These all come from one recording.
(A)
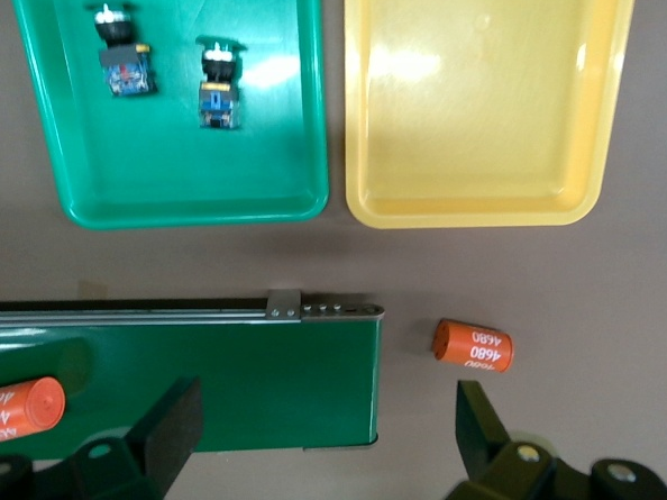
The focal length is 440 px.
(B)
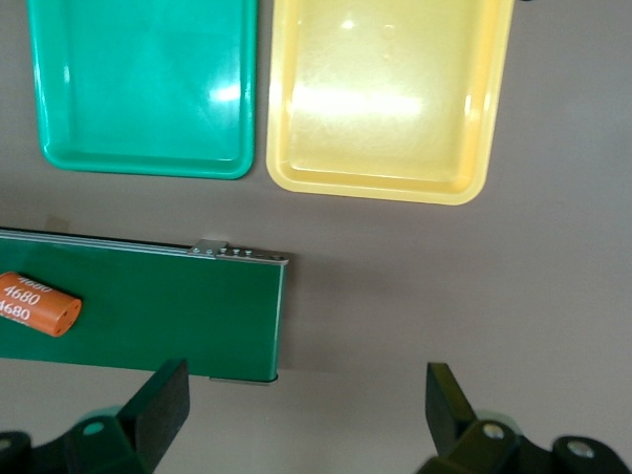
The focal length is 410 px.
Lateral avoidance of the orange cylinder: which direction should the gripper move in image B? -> right
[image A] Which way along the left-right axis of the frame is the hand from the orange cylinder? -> left
